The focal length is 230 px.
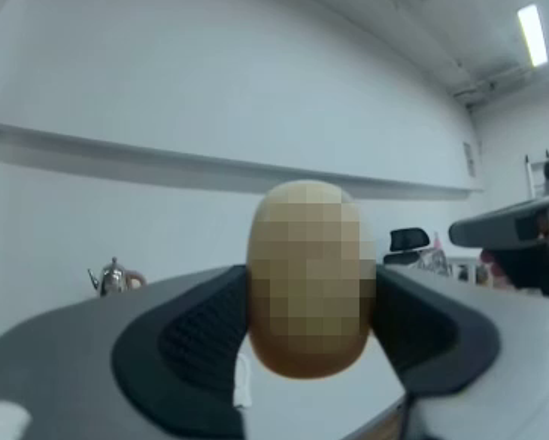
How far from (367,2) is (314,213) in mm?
2322

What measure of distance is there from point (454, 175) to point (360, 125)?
1.76m

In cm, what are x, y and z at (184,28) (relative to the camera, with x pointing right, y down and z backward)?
(-51.9, -97.2, -90.6)

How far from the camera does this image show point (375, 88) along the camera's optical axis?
63.08 inches

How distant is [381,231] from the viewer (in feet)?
5.76

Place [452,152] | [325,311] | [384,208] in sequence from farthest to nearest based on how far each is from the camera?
[452,152], [384,208], [325,311]

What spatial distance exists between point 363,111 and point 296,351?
1.79m

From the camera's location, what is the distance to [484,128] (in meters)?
2.78

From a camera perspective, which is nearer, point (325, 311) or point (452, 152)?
point (325, 311)

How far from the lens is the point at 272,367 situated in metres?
0.10

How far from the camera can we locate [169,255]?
1090 mm

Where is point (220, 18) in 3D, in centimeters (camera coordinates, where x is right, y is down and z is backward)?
(-35.6, -113.3, -99.2)

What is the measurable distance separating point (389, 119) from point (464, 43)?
5.895 feet

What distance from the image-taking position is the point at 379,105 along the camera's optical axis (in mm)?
1613

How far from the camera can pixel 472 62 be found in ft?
6.39

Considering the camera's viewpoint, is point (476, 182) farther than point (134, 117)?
Yes

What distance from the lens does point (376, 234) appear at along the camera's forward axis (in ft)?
5.67

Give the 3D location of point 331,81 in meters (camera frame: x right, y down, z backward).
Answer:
(0.392, -0.965, -1.367)

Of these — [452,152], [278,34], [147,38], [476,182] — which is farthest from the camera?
[476,182]

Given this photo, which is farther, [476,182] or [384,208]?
[476,182]

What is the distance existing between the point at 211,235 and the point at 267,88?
85.6cm

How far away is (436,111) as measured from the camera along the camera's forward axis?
2165mm

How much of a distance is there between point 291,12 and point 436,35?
66.85 inches
